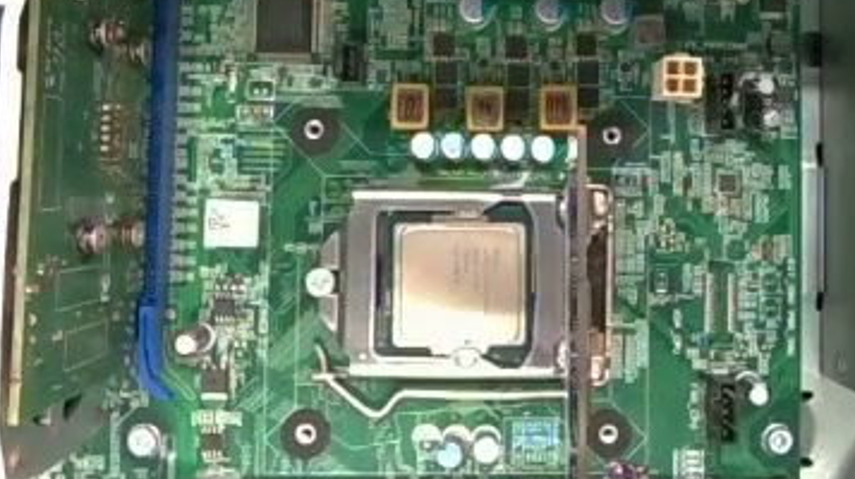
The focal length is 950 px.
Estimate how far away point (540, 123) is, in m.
0.236
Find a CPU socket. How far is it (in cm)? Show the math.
Position in the image: (456, 276)
Opposite edges: (442, 379), (446, 192)
Size in pixels = sqrt((446 - 442)^2 + (379 - 192)^2) = 187 px
Physical size: about 4.6 cm
Depth = focal length * physical size / size in pixels = 950 * 4.6 / 187 = 23.4 cm
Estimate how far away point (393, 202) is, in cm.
23.3
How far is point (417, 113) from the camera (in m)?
0.236
